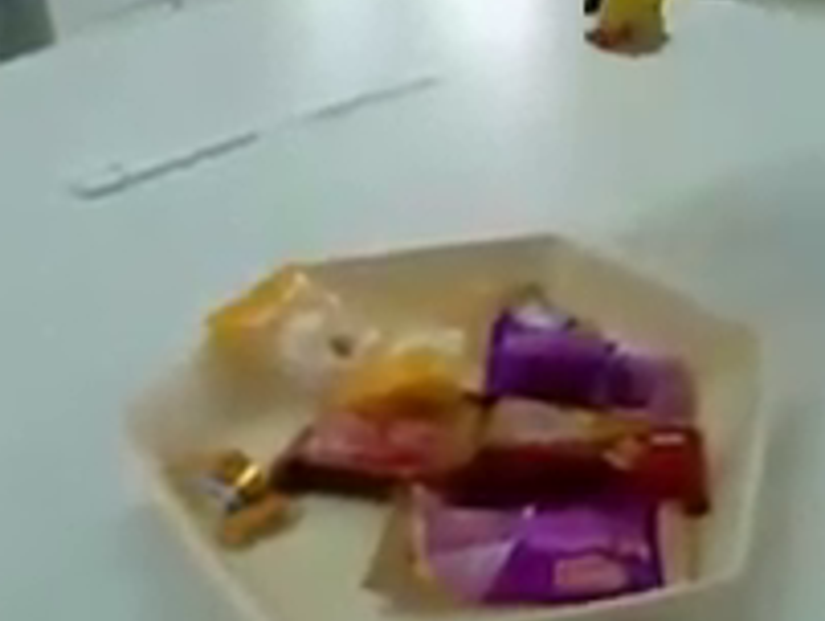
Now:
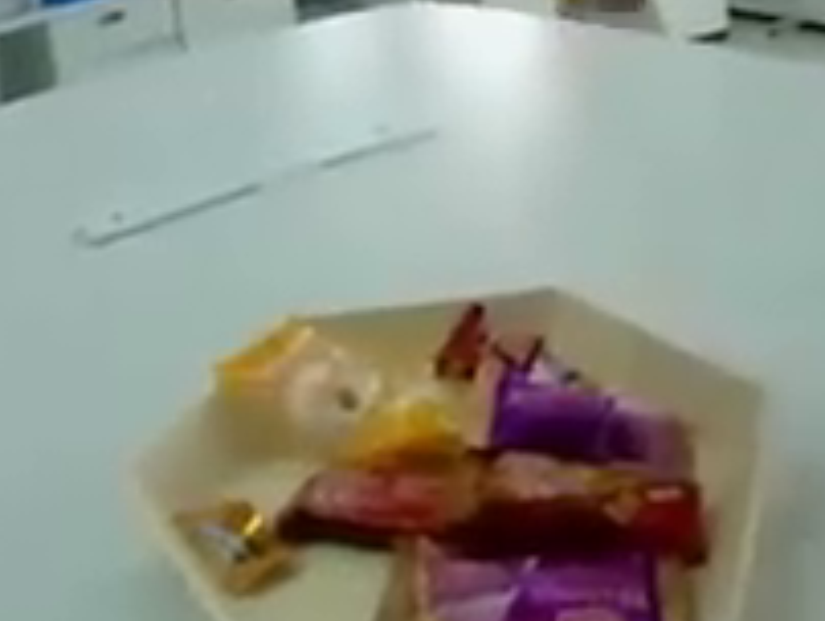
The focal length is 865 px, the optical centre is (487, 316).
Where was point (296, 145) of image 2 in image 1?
[291, 96]
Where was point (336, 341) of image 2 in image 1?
[331, 288]
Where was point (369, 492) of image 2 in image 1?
[364, 439]
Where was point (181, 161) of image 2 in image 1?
[176, 115]
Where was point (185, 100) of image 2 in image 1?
[181, 55]
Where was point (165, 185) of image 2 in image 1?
[160, 139]
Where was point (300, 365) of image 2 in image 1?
[293, 313]
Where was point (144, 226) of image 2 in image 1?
[139, 180]
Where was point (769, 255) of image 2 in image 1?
[769, 203]
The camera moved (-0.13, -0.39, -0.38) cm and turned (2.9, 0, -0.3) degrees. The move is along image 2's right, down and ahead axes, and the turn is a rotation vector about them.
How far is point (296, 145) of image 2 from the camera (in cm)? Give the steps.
Match in image 1: (291, 96)
Lens distortion: too large to triangulate
Depth ≈ 69.1 cm
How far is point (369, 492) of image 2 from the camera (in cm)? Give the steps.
Match in image 1: (364, 439)
Lens distortion: small
Corrected for the turn = (364, 439) rotated by (-2.9, 0, 0.3) degrees = (362, 483)
Disparity in y = 483 - 492 = -9 px, too small to triangulate
Depth ≈ 27.9 cm
